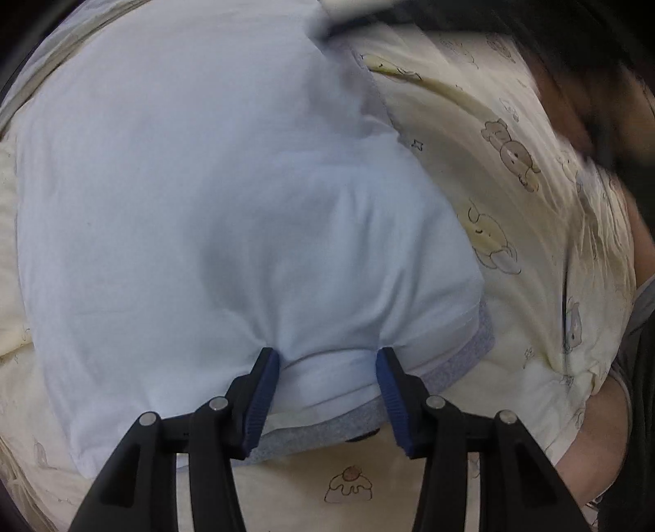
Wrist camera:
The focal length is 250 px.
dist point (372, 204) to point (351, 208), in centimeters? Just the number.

1.0

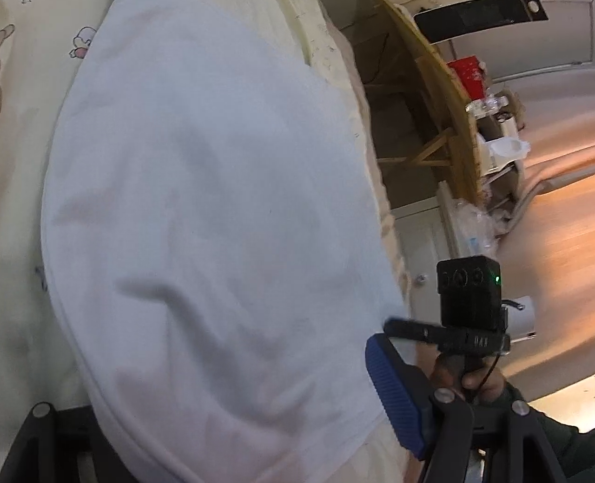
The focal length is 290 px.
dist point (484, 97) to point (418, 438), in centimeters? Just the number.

100.6

